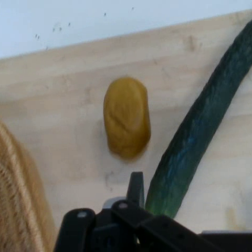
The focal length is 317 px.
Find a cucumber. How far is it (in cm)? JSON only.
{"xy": [208, 112], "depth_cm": 33.9}
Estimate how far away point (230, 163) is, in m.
0.36
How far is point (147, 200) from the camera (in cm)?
32.6
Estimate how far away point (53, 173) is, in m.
0.39
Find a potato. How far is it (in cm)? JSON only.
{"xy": [126, 118], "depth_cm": 33.6}
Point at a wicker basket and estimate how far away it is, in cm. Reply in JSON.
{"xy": [11, 194], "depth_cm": 38.2}
